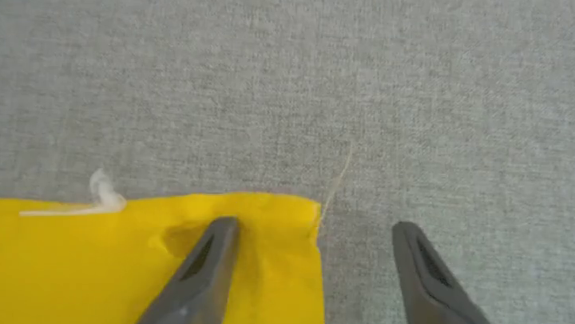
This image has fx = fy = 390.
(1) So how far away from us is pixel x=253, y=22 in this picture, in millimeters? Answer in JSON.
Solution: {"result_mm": 131}
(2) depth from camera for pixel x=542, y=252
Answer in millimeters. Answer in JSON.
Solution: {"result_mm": 107}
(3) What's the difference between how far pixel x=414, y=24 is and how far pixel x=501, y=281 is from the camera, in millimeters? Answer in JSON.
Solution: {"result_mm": 26}
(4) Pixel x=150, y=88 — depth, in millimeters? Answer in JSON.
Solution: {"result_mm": 124}
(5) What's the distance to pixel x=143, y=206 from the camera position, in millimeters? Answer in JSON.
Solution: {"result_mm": 112}
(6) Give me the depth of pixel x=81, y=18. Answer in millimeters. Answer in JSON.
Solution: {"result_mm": 132}
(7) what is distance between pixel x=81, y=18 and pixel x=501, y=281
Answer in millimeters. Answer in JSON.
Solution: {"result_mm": 151}
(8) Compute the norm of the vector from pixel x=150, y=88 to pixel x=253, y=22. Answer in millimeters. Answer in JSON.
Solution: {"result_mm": 39}
